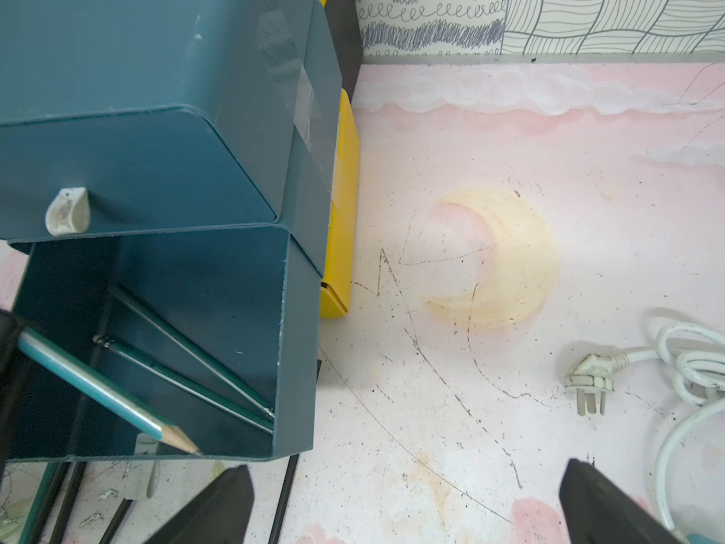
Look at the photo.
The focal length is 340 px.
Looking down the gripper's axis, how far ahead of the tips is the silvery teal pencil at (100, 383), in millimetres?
44 millimetres.
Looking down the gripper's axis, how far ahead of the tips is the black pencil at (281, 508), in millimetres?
108 millimetres.
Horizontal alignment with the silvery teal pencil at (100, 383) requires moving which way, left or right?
Left.
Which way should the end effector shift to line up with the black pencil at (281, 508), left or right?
Left.
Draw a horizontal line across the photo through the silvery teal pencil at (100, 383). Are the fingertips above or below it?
Below.
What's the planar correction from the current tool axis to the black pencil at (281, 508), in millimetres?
Left 101 millimetres and down 182 millimetres.
